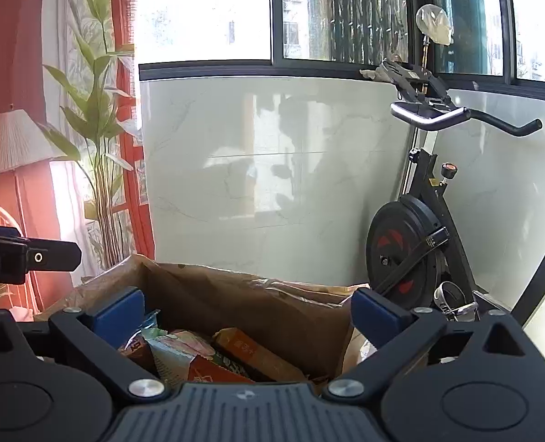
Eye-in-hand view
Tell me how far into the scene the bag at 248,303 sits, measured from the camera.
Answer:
It's about 15.2 in away.
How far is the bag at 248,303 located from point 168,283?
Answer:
~4.3 in
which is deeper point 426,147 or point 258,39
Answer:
The farther one is point 258,39.
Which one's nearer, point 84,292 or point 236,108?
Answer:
It's point 84,292.
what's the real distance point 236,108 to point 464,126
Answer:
It comes to 35.5 in.
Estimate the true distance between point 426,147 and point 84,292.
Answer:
About 42.3 in apart.
